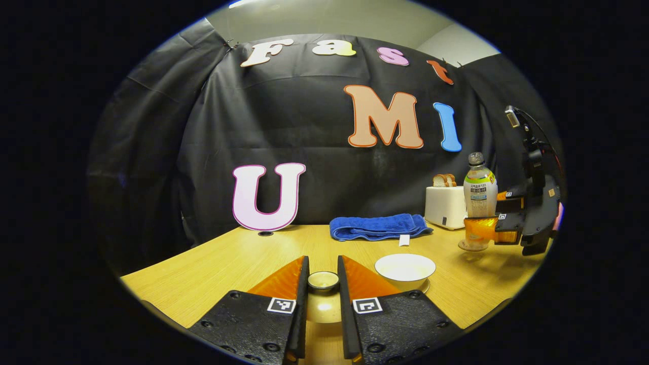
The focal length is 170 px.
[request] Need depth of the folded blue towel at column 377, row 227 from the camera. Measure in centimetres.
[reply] 48.5 centimetres
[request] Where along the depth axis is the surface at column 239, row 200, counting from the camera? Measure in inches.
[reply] 20.8 inches
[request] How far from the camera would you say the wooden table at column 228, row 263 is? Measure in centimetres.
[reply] 25.2 centimetres
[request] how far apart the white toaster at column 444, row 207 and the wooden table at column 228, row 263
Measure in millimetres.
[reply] 650 millimetres
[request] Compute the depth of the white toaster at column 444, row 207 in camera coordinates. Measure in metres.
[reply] 0.445 metres
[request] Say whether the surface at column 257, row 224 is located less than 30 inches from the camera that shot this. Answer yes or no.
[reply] yes
